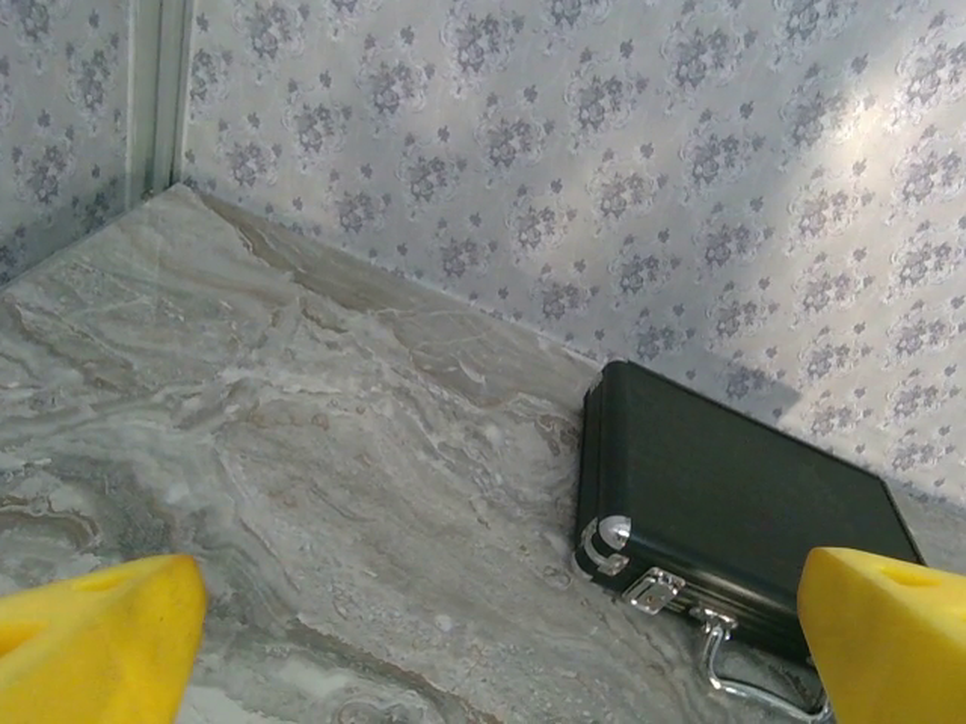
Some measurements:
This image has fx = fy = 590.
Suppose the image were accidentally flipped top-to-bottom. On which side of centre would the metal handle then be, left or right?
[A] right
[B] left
A

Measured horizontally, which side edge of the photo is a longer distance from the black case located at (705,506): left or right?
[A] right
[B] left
B

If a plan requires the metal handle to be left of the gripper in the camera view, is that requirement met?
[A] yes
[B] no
B

